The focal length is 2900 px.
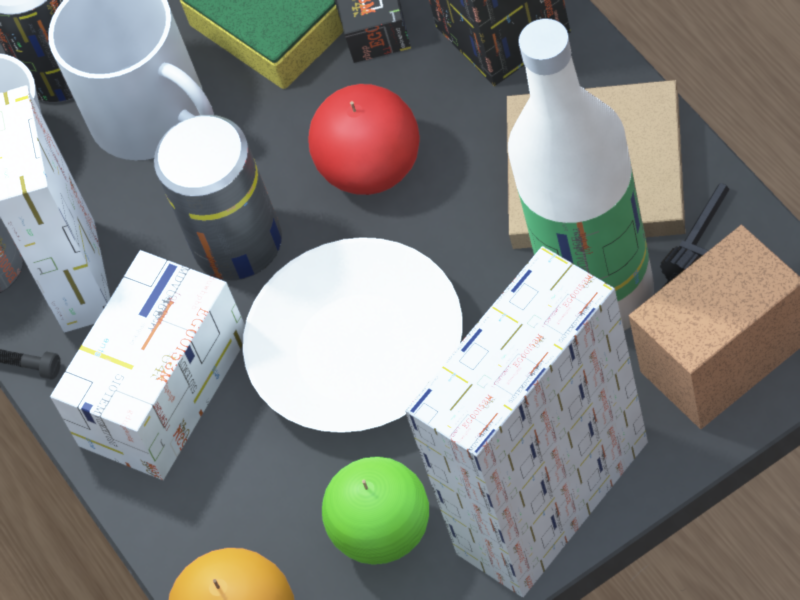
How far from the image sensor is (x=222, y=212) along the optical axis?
199.9 centimetres

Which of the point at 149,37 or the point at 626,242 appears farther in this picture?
the point at 149,37

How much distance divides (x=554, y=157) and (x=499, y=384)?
6.38 inches

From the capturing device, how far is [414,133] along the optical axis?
206.1 centimetres

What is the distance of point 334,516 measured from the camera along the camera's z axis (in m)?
1.91

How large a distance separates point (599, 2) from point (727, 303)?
131.7 cm

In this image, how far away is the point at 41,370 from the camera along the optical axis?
2050mm

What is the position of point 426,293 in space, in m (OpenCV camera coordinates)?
(0.019, -0.005, 2.028)

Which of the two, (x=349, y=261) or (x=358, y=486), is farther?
(x=349, y=261)

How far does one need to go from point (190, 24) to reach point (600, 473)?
520 millimetres

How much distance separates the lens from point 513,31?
2091mm

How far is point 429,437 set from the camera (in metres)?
1.77

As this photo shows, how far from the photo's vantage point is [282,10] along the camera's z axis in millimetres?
2144

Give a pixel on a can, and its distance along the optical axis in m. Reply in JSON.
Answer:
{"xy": [218, 197], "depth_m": 1.984}

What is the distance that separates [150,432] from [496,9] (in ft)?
1.29

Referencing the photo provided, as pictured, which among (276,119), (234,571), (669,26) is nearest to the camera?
(234,571)

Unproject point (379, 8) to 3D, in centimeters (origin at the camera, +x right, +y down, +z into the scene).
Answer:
(-1.5, -21.4, 213.2)

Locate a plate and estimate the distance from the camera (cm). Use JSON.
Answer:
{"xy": [350, 333], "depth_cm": 203.4}

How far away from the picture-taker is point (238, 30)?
214.2cm
